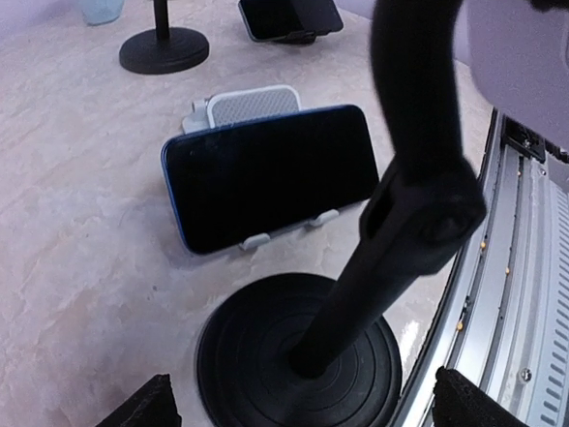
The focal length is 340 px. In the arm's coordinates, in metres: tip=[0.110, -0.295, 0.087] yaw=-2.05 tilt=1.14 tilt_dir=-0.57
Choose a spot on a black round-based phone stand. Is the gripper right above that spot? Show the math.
Black round-based phone stand: pixel (271, 411)
Where the gripper would land: (279, 417)
Gap right in the picture ≈ -0.004 m
Gap up in the picture ≈ 0.003 m
Picture right, in the arm's axes = (cos(yaw), sin(yaw)) = (cos(-2.05), sin(-2.05)) = (-0.461, -0.887)
Picture up, in the arm's axes = (-sin(yaw), cos(yaw)) = (0.887, -0.461)
Move = gap right × picture right + gap up × picture up = -0.004 × (-0.461, -0.887) + 0.003 × (0.887, -0.461) = (0.005, 0.002) m
New position = tip + move = (0.110, -0.295) + (0.005, 0.002) = (0.115, -0.293) m
Distance to move = √(0.005² + 0.002²) = 0.005 m
Lined up (within 0.02 m)? 0.005 < 0.02, so yes
